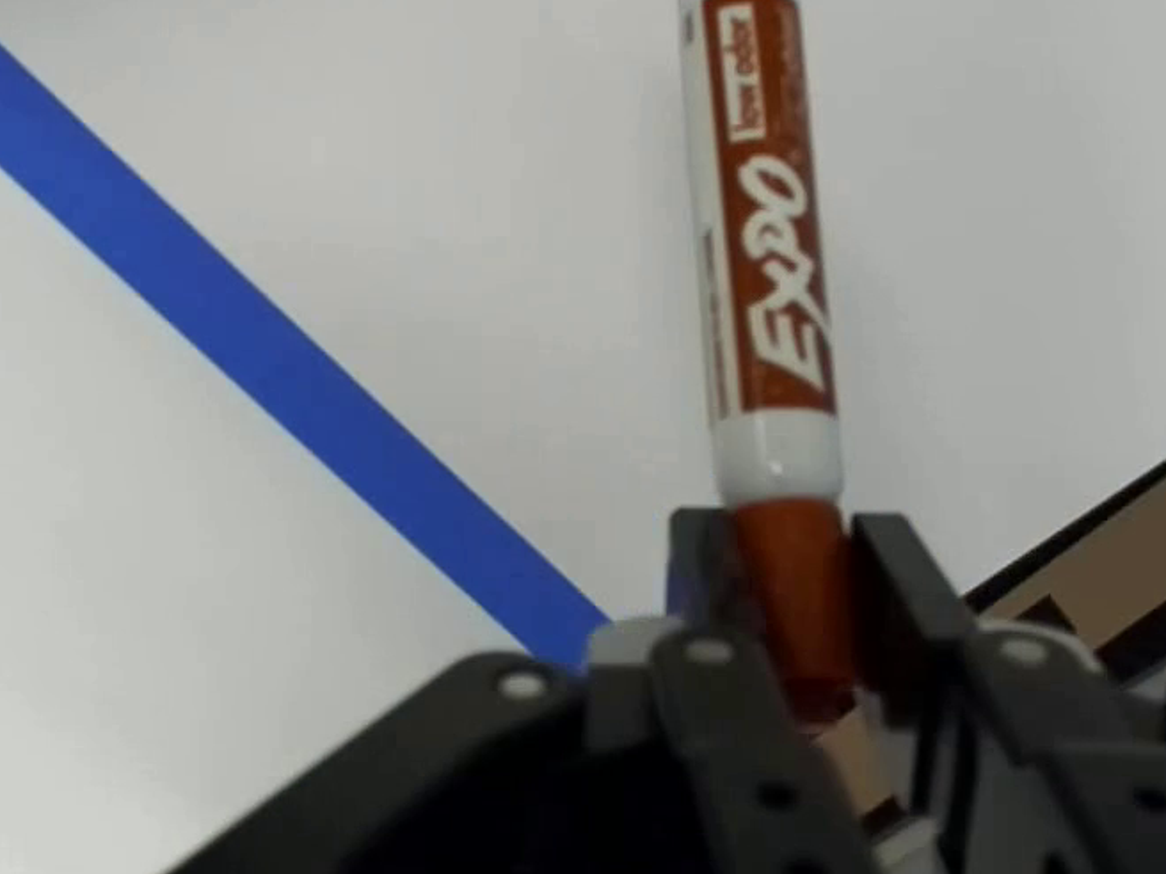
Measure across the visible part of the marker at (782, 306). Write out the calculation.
Actual size: about 1.6 cm
Endpoints: (702, 313), (828, 303)
Apparent size = sqrt((828 - 702)^2 + (313 - 303)^2) = 126 px
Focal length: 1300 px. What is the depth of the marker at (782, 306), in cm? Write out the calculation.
Distance = focal length * actual size / apparent size = 1300 * 1.6 / 126 = 16.5 cm
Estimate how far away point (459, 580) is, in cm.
34.4
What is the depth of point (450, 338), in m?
0.32
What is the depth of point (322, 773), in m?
0.11
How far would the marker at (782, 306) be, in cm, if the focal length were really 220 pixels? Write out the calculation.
Distance = focal length * actual size / apparent size = 220 * 1.6 / 126 = 2.8 cm
